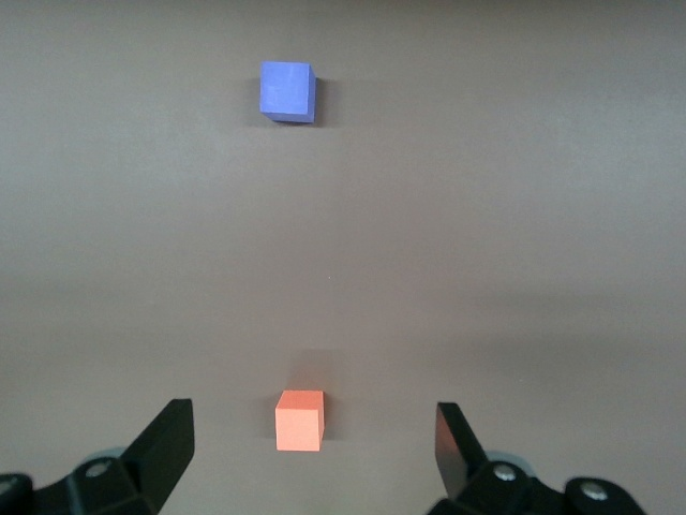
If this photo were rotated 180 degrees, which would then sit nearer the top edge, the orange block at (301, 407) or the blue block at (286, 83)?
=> the orange block
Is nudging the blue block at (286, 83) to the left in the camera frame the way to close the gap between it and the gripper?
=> no
